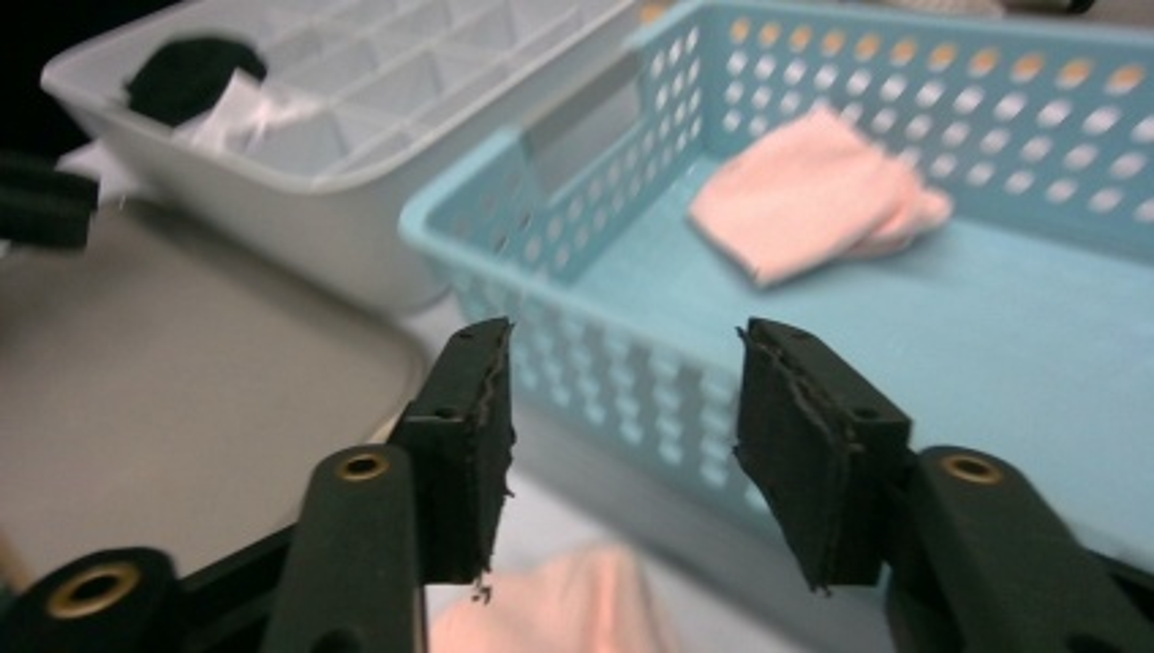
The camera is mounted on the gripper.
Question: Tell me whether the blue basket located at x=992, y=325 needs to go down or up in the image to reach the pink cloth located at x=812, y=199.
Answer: up

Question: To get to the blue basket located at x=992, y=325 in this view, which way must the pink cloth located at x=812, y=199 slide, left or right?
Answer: right

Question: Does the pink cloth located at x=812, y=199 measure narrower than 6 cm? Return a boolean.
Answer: false

